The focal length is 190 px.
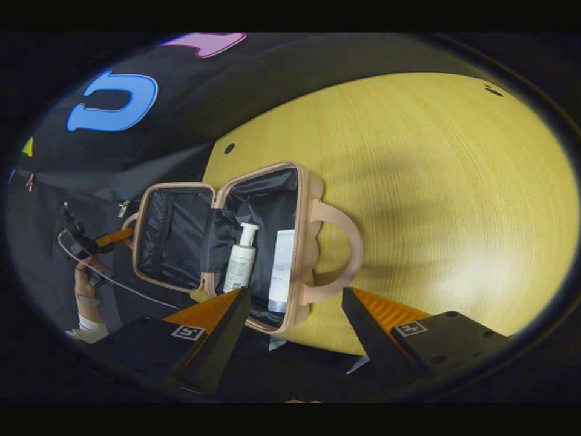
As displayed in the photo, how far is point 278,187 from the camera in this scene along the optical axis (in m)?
0.328

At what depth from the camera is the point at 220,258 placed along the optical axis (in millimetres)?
362

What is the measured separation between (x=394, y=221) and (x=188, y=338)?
0.259 m

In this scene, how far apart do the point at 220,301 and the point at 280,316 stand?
0.172 meters

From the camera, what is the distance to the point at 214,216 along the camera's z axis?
1.219 feet

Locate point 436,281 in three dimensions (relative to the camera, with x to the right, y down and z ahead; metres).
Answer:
(0.191, 0.087, 0.161)

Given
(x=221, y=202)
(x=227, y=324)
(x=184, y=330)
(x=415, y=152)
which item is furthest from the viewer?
(x=221, y=202)

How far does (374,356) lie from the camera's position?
0.196 feet

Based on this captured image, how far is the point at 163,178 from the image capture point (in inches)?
21.30

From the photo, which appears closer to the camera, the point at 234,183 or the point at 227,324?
the point at 227,324

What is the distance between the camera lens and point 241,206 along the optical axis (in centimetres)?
40.8

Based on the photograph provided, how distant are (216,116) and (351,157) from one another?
46.9 centimetres

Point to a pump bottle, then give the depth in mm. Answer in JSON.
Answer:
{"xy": [241, 257], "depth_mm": 335}

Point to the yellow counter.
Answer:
[446, 200]

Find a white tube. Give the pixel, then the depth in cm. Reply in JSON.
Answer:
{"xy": [281, 270], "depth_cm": 27.8}

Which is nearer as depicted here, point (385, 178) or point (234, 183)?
point (385, 178)

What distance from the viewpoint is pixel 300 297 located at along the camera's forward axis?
0.737 feet

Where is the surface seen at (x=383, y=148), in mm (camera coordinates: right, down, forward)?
(152, -134, 250)

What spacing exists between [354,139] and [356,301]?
29.7cm

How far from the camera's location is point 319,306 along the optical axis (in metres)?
0.255
